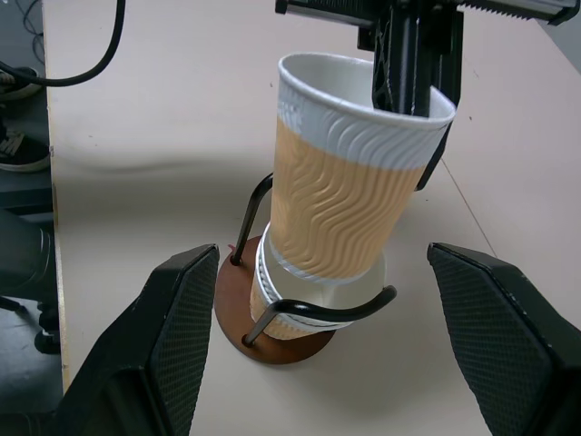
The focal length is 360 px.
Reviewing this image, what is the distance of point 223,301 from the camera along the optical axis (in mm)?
283

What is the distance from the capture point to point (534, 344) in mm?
61

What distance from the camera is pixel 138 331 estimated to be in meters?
0.062

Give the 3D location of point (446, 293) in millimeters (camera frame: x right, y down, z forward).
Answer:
(43, 20, 95)

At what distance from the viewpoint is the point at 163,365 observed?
6.1cm

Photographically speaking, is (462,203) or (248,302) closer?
(248,302)

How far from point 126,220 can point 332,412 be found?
22.5 cm

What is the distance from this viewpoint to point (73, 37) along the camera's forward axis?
37.6 cm

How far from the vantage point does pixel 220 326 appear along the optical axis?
0.278 meters

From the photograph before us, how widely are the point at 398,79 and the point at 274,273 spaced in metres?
0.117

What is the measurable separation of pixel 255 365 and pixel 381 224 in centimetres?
17.8

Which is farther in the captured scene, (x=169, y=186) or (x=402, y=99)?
(x=169, y=186)

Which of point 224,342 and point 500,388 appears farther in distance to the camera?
point 224,342

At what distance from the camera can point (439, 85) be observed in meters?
0.139

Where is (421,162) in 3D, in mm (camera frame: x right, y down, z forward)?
(48, -20, 126)

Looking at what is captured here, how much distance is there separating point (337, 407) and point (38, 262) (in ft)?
1.295

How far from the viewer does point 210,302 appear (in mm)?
95

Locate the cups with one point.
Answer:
(318, 294)
